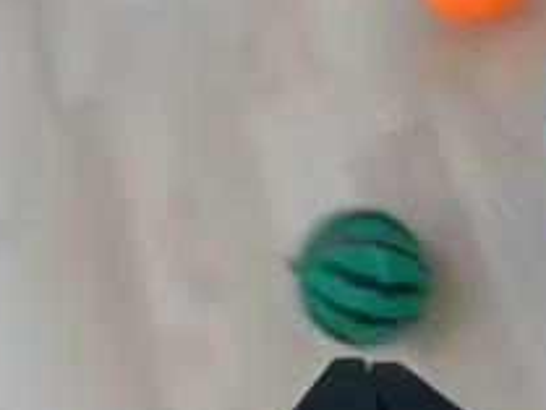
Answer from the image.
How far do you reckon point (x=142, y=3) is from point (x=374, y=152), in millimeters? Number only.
201
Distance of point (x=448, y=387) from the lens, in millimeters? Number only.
373
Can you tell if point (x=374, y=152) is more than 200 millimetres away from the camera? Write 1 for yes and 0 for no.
1
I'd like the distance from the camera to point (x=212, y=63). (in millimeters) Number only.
497
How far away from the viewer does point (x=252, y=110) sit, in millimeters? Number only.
472
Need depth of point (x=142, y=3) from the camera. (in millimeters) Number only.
539
